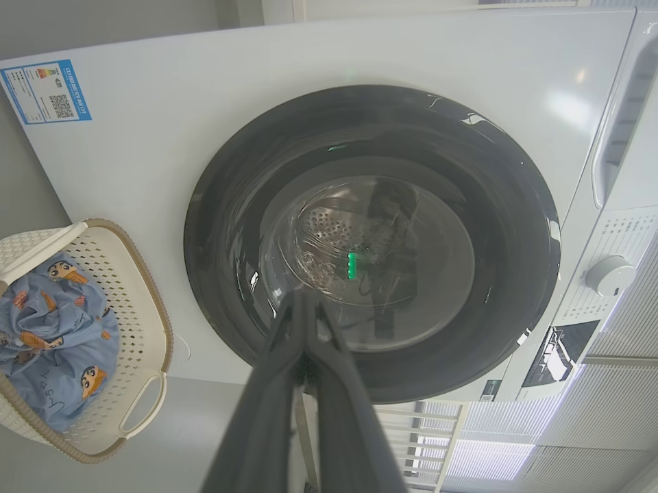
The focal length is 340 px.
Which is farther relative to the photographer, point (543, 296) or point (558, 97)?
point (543, 296)

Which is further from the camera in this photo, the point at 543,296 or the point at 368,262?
the point at 368,262

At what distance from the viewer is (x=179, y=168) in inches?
17.10

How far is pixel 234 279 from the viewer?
0.481m

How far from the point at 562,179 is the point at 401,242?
20.8 centimetres

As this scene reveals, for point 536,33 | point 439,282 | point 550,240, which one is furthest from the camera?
point 439,282

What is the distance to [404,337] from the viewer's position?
21.53 inches

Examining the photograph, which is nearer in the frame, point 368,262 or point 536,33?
point 536,33

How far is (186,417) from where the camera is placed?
875 millimetres

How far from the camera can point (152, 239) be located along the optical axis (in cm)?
49.6

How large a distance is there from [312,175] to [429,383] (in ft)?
1.206

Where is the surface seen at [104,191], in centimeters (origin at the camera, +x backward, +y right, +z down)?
(-45.9, -31.1, -7.7)

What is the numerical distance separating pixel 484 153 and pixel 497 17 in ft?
0.412

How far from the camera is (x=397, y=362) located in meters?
0.552

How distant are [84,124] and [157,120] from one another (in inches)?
3.97

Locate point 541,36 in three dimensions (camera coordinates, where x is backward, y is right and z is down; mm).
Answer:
(-337, 206, -203)

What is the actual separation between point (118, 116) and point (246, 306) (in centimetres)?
30.1

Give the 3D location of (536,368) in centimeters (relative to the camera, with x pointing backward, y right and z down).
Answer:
(-59.6, 36.6, 21.6)

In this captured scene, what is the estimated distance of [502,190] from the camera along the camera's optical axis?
39.0cm

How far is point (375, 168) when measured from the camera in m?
0.422

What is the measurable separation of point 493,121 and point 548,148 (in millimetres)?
77

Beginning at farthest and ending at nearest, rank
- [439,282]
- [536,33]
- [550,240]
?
[439,282]
[550,240]
[536,33]

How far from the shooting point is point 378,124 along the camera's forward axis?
0.370 metres
